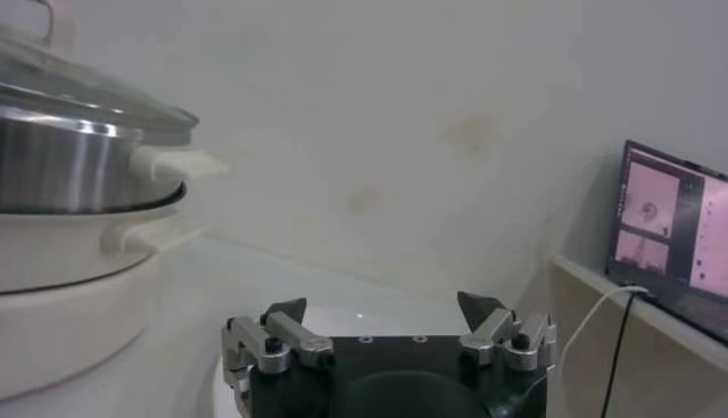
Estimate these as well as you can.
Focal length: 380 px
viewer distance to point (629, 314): 0.54 m
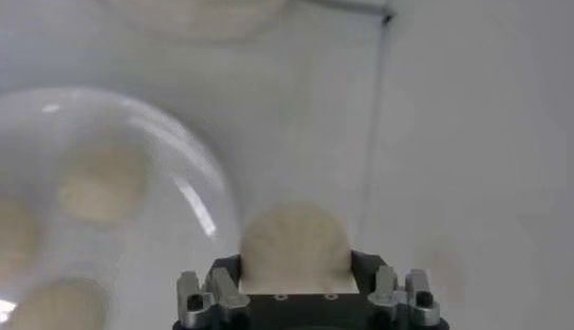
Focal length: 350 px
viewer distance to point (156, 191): 0.39 m
